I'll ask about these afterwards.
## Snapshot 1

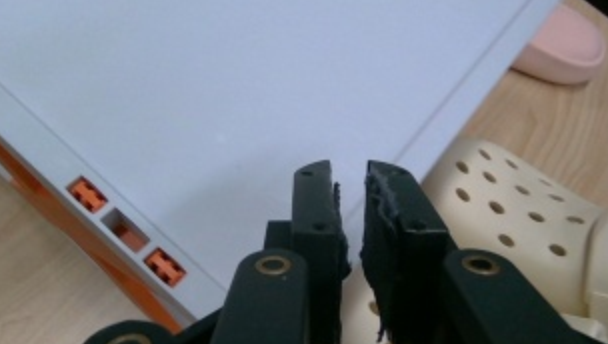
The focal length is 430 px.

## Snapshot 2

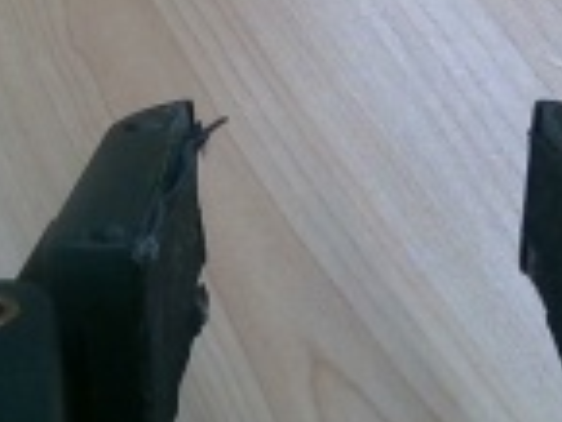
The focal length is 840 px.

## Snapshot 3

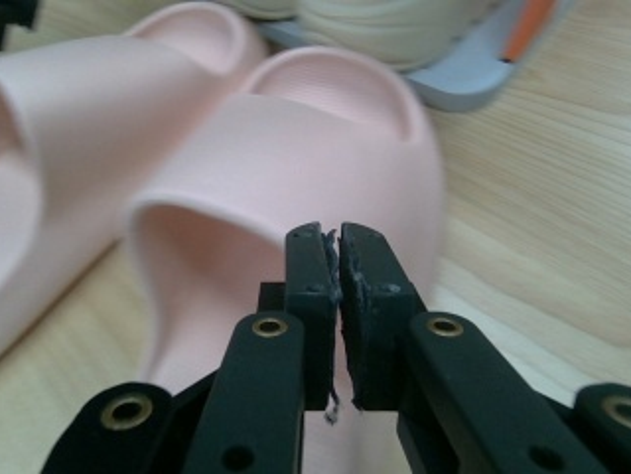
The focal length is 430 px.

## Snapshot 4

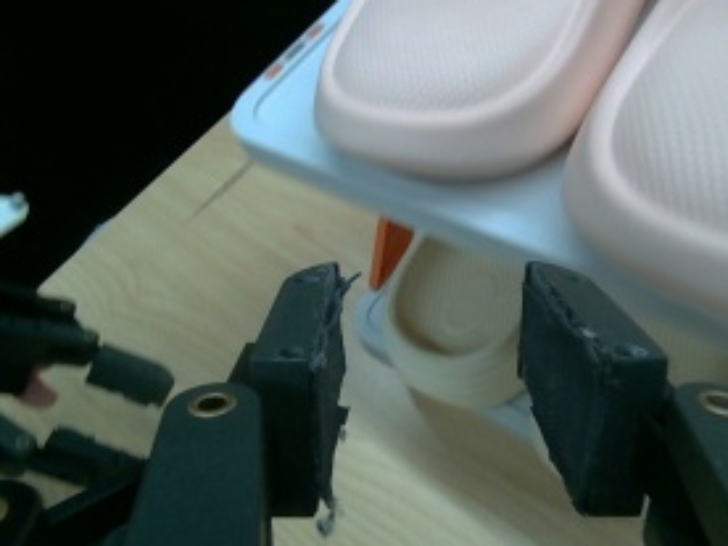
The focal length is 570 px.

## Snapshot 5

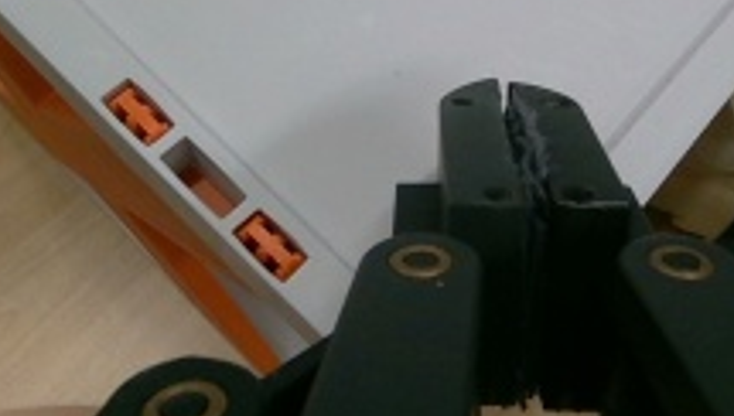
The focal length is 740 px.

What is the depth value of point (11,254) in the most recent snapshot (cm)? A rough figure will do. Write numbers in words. twenty-seven centimetres
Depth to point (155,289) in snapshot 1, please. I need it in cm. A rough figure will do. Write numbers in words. ten centimetres
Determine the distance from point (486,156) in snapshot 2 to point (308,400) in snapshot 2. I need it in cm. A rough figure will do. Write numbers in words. six centimetres
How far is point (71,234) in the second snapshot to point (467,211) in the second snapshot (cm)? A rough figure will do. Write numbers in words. twelve centimetres
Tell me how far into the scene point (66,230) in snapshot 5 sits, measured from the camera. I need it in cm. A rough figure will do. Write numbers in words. twenty-seven centimetres
